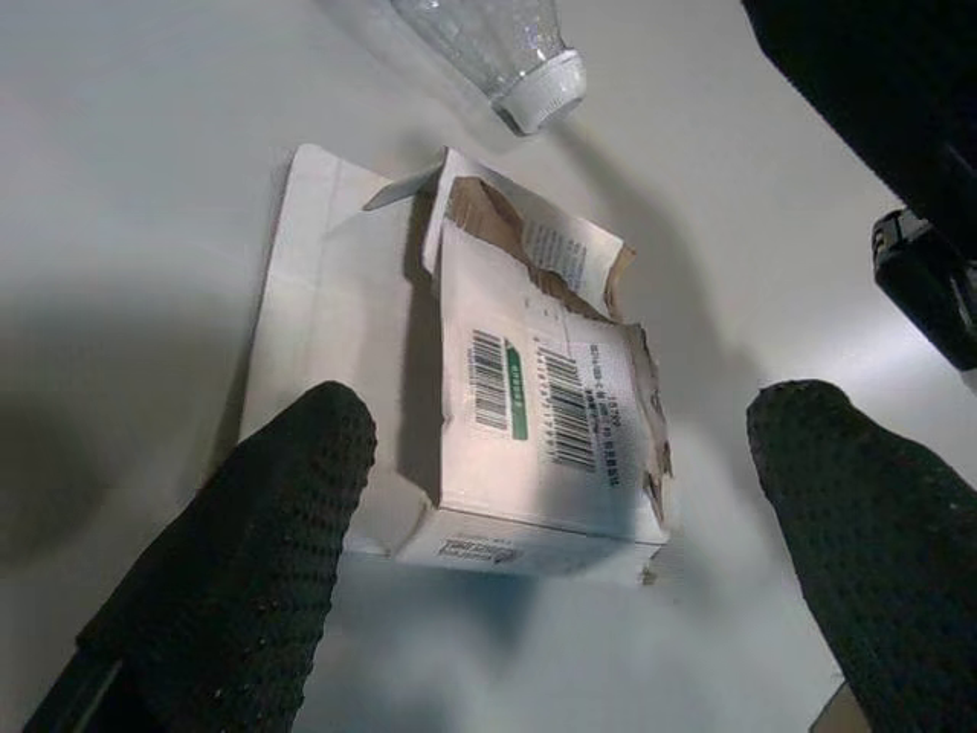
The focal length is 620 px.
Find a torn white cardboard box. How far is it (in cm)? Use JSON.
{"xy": [544, 477], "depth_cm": 12.4}
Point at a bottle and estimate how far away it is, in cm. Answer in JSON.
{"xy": [507, 46], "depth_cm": 20.8}
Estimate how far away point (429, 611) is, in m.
0.119
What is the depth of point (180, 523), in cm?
6.7
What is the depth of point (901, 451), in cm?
7.2
